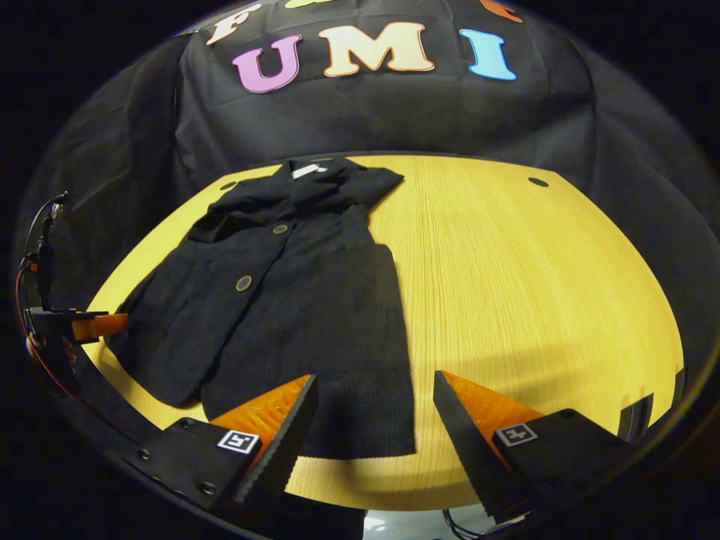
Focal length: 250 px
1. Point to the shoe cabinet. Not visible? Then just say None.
None
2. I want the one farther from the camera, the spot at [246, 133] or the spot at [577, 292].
spot at [246, 133]
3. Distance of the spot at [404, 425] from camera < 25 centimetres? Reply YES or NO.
YES.
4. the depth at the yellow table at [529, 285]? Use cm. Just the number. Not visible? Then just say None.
22.3
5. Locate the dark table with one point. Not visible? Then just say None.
None
